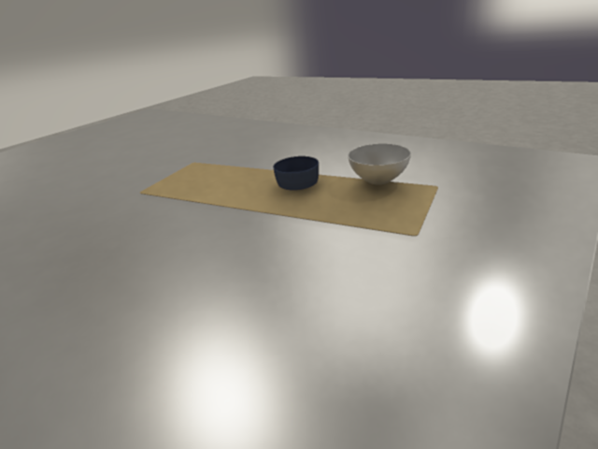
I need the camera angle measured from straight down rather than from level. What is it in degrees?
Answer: approximately 60 deg
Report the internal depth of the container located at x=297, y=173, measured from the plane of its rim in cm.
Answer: approximately 3.4 cm
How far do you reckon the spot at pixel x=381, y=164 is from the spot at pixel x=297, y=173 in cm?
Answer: approximately 20.2 cm
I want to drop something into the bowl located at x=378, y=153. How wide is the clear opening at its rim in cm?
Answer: approximately 12.8 cm
